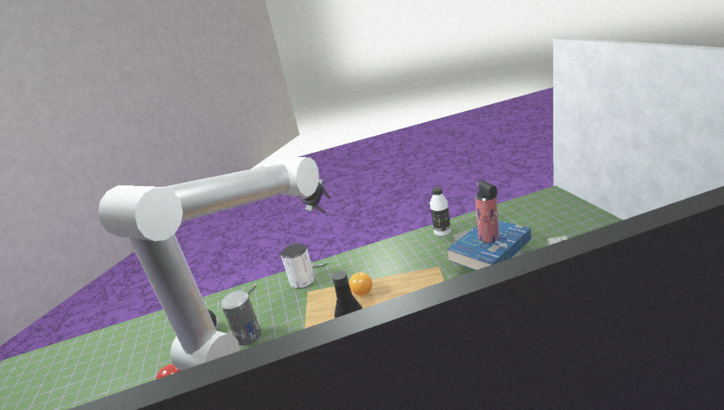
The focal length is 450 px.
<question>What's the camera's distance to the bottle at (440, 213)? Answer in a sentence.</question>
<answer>From where the picture was taken, the bottle at (440, 213) is about 134.5 cm away.</answer>
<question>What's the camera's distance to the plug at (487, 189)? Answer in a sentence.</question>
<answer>From where the picture was taken, the plug at (487, 189) is about 111.4 cm away.</answer>
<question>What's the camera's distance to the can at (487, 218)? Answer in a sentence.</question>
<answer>From where the picture was taken, the can at (487, 218) is about 115.4 cm away.</answer>
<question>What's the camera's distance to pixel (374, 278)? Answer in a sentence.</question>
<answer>From where the picture was taken, pixel (374, 278) is about 123.9 cm away.</answer>
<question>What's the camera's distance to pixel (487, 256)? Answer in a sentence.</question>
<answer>From where the picture was taken, pixel (487, 256) is about 113.8 cm away.</answer>
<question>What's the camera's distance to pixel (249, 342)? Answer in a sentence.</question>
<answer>From where the picture was taken, pixel (249, 342) is about 109.0 cm away.</answer>
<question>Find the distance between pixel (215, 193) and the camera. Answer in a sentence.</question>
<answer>From where the picture was taken, pixel (215, 193) is about 83.0 cm away.</answer>
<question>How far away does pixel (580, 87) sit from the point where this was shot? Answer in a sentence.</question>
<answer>Seen from the camera, pixel (580, 87) lies at a depth of 128.2 cm.</answer>
